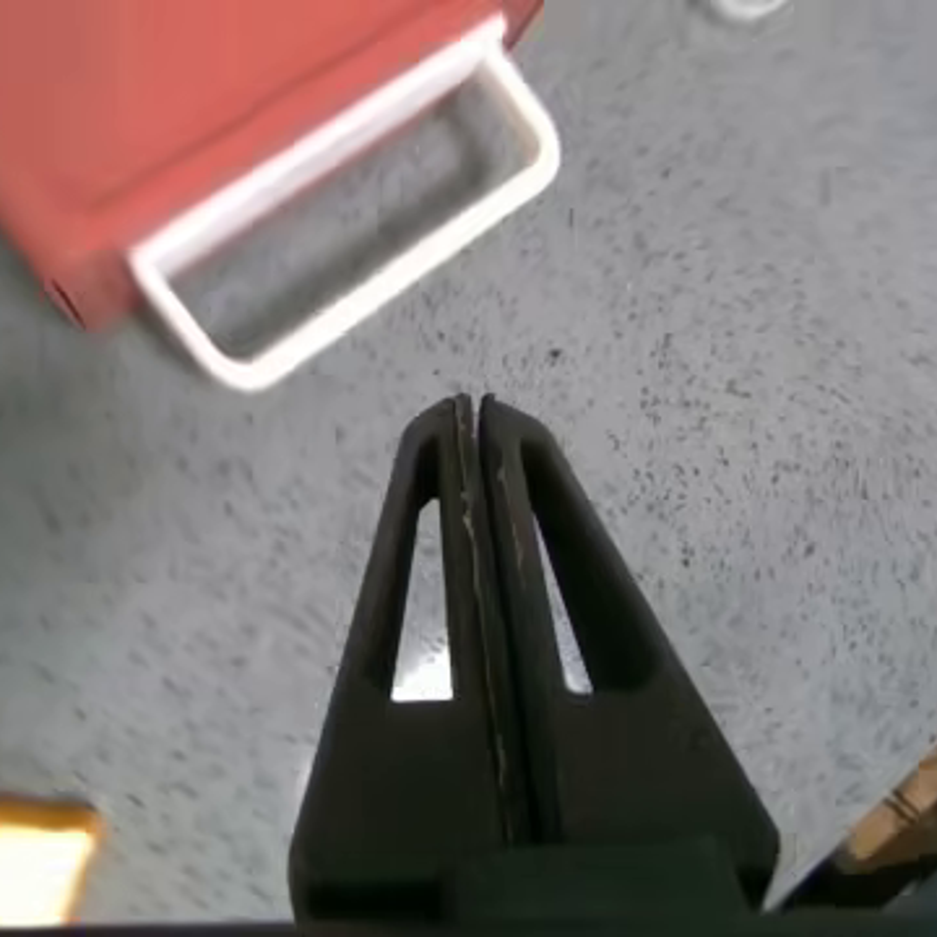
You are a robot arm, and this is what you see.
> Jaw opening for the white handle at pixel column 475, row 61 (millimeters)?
Probably around 56 mm.
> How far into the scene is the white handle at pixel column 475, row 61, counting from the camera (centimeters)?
28.6 cm from the camera.
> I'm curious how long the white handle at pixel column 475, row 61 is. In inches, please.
around 5.9 in
